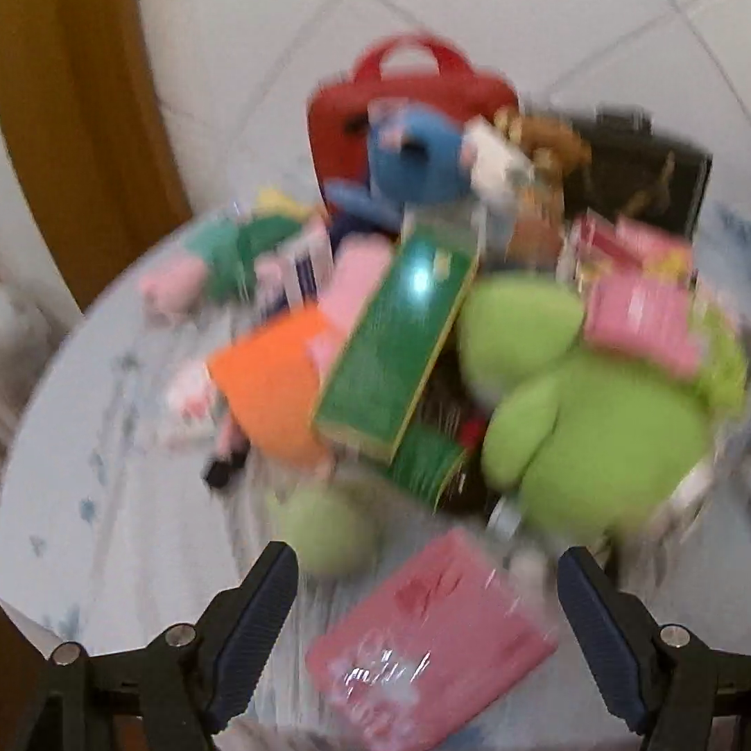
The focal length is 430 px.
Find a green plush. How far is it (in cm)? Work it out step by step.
Pixel: (330, 533)
Edges: (309, 482), (339, 578)
Span in the image = √((339 - 309)² + (578 - 482)²) = 101 px
True span ≈ 6.4 cm
Distance = focal length × true span / span in the image = 430 × 6.4 / 101 = 27.2 cm
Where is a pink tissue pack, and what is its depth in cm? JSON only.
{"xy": [442, 640], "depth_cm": 18.8}
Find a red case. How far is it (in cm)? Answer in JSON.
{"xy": [465, 92], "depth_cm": 41.4}
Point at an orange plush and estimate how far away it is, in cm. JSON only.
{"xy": [265, 374], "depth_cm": 27.0}
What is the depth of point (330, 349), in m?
0.274
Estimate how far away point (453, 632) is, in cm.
18.9
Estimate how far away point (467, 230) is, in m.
0.268
